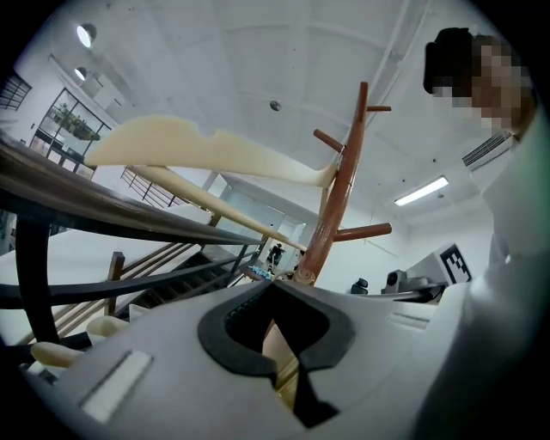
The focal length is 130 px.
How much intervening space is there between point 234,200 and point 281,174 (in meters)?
4.351

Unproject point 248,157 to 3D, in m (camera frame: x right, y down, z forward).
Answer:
(-0.015, -0.038, 0.077)

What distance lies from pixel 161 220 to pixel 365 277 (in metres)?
3.808

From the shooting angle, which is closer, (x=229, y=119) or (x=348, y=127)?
(x=348, y=127)

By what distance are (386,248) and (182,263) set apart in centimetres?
498.9

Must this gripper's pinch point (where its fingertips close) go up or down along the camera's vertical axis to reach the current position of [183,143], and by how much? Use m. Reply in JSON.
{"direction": "up", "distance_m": 0.087}

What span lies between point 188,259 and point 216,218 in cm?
119.7

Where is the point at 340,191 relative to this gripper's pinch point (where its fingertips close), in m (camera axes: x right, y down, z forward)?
(0.099, -0.096, 0.079)

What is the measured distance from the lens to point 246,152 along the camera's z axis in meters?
0.074

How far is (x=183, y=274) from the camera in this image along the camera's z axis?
1.472ft

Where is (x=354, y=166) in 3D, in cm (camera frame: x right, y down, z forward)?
(14.7, -9.3, 20.2)

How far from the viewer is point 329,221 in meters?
0.179

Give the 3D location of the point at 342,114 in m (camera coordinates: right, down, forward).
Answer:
(1.253, -1.862, 1.803)

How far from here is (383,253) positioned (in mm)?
2706

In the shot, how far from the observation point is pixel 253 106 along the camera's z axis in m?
2.422

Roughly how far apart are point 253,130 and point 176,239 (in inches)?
148.48

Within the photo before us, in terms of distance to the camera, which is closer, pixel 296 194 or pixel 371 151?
pixel 371 151

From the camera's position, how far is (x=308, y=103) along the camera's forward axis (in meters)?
1.930

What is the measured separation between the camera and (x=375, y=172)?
2430mm

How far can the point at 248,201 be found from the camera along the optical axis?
4.203m

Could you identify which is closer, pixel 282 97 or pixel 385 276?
pixel 282 97

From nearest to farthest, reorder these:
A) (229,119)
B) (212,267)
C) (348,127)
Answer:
1. (212,267)
2. (348,127)
3. (229,119)

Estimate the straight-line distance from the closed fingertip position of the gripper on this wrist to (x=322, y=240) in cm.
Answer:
9.1

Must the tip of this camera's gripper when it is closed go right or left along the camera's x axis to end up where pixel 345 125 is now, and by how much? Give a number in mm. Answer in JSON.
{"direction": "right", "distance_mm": 1352}

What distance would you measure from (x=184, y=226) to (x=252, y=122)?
11.858 ft

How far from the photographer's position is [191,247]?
8.936 feet

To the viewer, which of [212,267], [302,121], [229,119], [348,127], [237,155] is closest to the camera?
[237,155]
